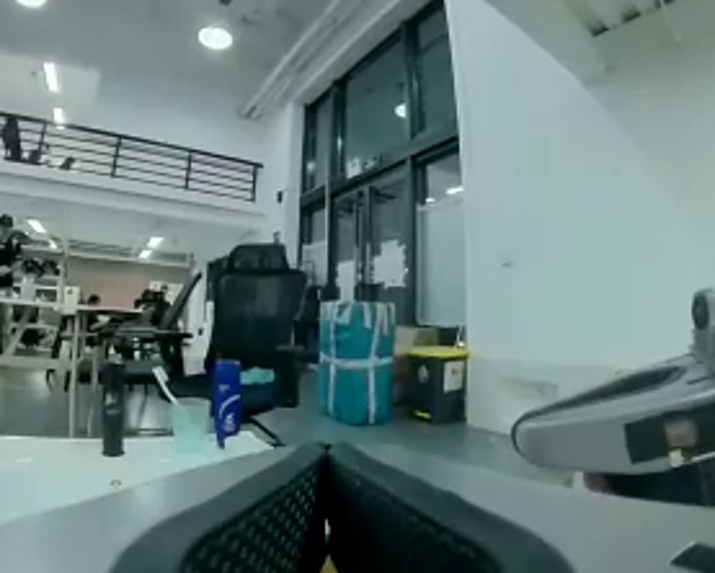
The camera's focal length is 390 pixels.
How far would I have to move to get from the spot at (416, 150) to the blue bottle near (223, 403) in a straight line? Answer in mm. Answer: Straight line: 3723 mm.
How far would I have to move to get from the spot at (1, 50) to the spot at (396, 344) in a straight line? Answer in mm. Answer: Straight line: 7229 mm.
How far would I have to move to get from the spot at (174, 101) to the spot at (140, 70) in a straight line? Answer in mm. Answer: Straight line: 788 mm.
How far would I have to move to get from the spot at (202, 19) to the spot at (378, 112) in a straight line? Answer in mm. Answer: Straight line: 3231 mm.
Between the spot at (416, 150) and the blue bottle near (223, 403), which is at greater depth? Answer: The spot at (416, 150).
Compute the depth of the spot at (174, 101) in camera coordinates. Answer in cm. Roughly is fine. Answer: Around 588 cm.
